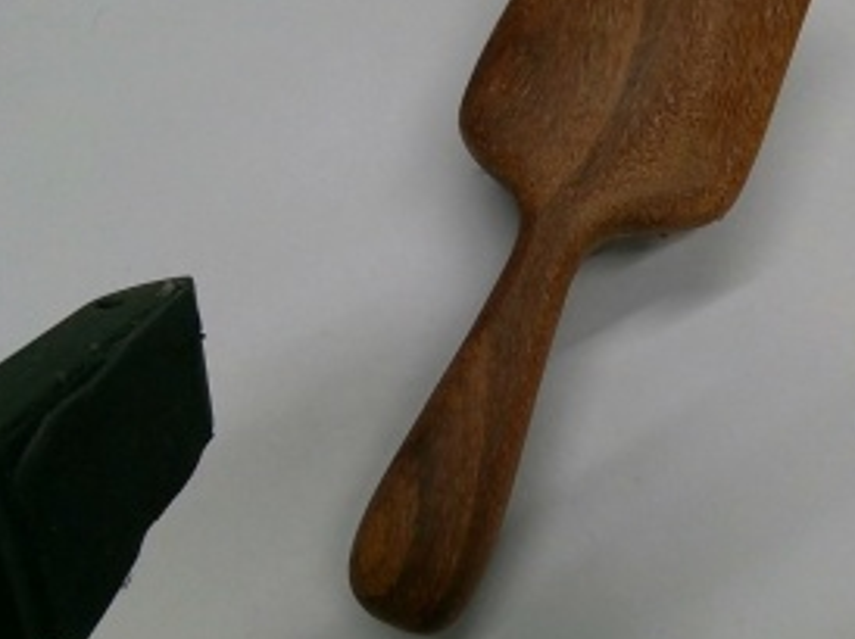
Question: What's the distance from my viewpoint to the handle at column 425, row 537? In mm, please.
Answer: 149 mm

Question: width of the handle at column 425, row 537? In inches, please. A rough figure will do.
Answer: 1 in

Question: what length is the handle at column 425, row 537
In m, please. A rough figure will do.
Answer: 0.10 m

